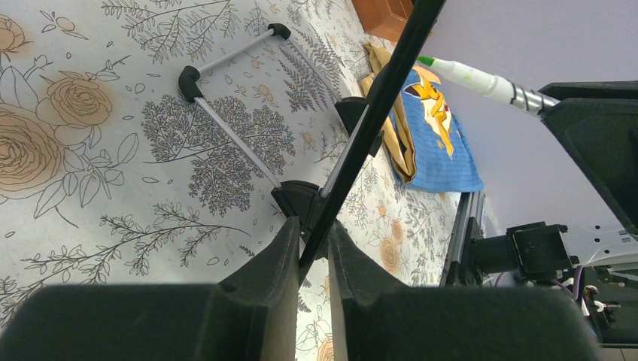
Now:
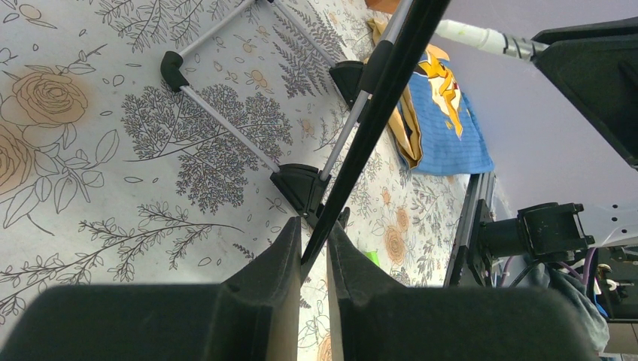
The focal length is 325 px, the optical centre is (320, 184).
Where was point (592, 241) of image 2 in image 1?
[577, 261]
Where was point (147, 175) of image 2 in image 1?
[162, 177]
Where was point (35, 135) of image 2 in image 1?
[65, 134]
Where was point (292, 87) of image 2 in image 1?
[295, 102]
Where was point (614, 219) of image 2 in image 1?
[597, 240]
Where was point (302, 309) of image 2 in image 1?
[303, 313]
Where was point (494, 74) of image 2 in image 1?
[483, 98]
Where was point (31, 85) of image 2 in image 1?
[63, 89]
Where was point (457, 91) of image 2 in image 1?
[447, 113]
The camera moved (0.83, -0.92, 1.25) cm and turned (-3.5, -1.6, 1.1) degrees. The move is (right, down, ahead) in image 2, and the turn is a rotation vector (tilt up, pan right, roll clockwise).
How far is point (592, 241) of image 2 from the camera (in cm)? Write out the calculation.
Match in image 1: (577, 261)
Lens distortion: small
With the camera's turn undone = (577, 261) rotated by (3.5, 1.6, -1.1) degrees = (590, 237)
Parallax in y = 237 - 241 = -4 px, too small to triangulate
Depth by eye ≈ 44.2 cm
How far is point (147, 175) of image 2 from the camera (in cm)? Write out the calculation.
Match in image 1: (162, 177)
Lens distortion: small
With the camera's turn undone = (162, 177) rotated by (3.5, 1.6, -1.1) degrees = (172, 160)
Parallax in x = 172 - 147 = 25 px
Pixels from centre = 172 - 320 = -148 px
Depth = (focal length * move right - pixels from centre * move ahead) / parallax = (325 * 0.83 - (-148) * 1.25) / 25 = (269.75 - (-185)) / 25 = 454.75 / 25 = 18.2 cm
